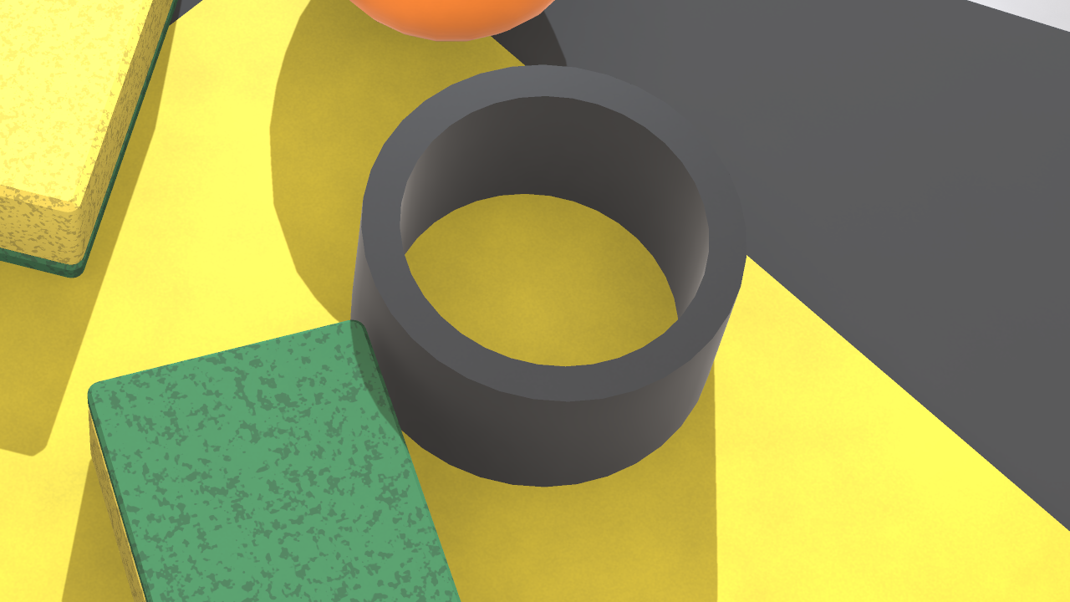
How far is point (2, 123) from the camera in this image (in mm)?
705

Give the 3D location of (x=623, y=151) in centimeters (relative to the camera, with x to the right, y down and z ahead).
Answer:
(2.2, -3.8, 72.6)

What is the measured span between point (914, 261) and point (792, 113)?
0.178 ft

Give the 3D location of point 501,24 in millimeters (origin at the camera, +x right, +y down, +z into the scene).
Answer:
(-9, -72, 745)

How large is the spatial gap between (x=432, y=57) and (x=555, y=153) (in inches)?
2.21

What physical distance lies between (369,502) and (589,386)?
5.9 centimetres

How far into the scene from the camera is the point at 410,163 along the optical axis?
2.293ft

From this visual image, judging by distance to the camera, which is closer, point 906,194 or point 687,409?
point 687,409

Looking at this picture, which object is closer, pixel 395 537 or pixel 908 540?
pixel 395 537

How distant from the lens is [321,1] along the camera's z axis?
30.58 inches

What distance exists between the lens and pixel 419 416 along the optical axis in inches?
27.70

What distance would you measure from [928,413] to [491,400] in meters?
0.13

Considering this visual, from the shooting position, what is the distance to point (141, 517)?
2.167 ft

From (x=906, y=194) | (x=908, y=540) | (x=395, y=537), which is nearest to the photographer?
(x=395, y=537)

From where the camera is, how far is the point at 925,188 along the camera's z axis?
0.77 metres

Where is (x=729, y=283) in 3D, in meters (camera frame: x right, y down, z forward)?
(0.047, -0.004, 0.693)

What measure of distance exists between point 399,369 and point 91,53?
11.4 cm

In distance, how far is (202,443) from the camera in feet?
2.20

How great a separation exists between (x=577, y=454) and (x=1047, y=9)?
1183 millimetres

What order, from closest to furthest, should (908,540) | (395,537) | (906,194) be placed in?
(395,537)
(908,540)
(906,194)

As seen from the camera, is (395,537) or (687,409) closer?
(395,537)

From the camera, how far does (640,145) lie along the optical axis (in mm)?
719

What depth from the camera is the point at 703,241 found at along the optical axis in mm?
706
